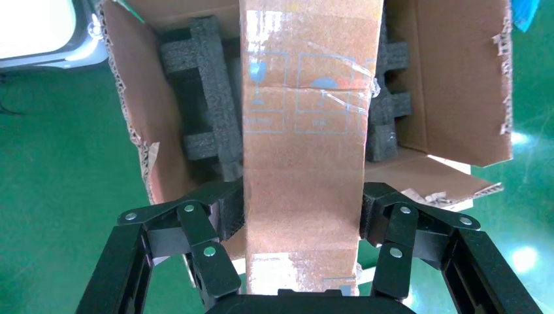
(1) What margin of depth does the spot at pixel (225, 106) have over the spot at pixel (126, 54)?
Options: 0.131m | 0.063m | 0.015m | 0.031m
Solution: 0.131m
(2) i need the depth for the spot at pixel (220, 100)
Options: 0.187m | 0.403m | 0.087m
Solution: 0.403m
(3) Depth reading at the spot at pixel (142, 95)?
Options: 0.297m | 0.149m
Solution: 0.297m
